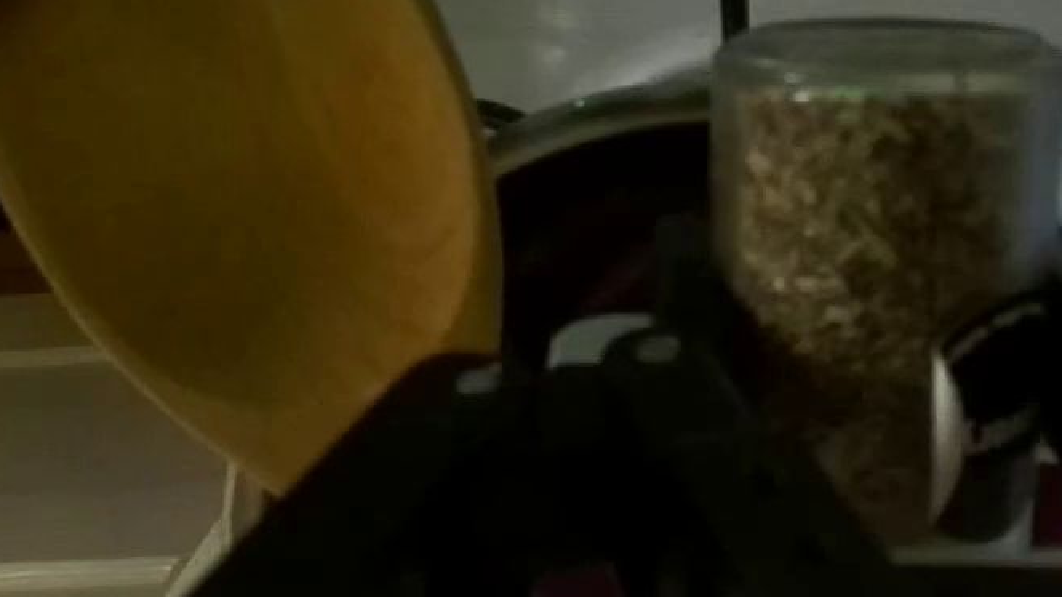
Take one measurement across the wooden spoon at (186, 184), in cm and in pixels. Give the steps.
Actual size ~ 6.8 cm
Edges: (36, 260), (451, 52)
Size in the image = sqrt((451 - 36)**2 + (260 - 52)**2) = 464 px
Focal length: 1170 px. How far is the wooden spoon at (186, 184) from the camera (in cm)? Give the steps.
Distance = focal length * actual size / size in the image = 1170 * 6.8 / 464 = 17.1 cm
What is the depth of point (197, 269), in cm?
18.1
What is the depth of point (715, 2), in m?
0.334
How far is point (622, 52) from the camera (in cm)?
33.9
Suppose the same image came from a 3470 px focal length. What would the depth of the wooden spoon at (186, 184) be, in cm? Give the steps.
Distance = focal length * actual size / size in the image = 3470 * 6.8 / 464 = 50.9 cm
